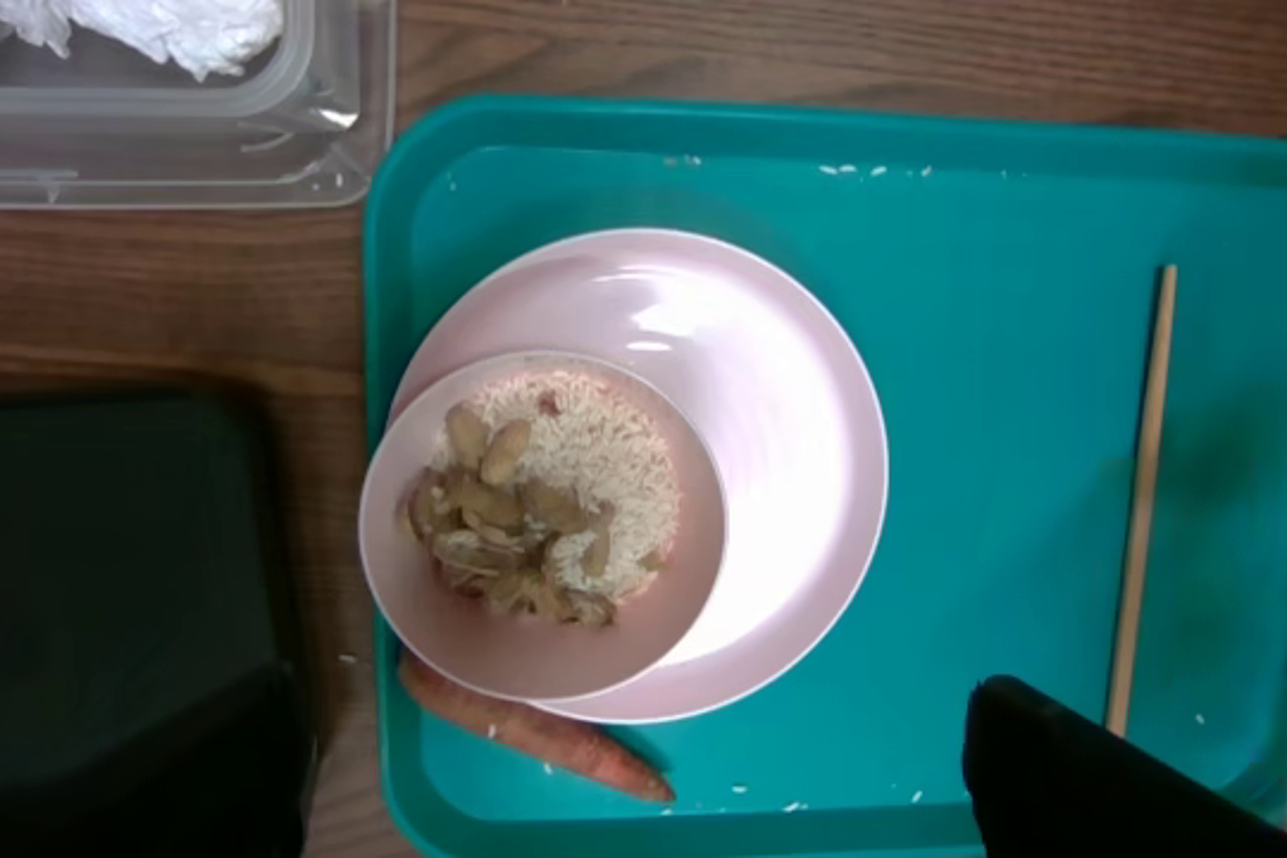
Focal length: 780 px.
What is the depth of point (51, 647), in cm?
28.5
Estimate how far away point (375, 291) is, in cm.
26.9
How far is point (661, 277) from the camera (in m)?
0.282
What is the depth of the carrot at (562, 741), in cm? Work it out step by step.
True size ~ 11.7 cm
Edges: (398, 675), (667, 784)
Apparent size = sqrt((667 - 398)**2 + (784 - 675)**2) = 290 px
Distance from the camera = focal length * true size / apparent size = 780 * 11.7 / 290 = 31.5 cm
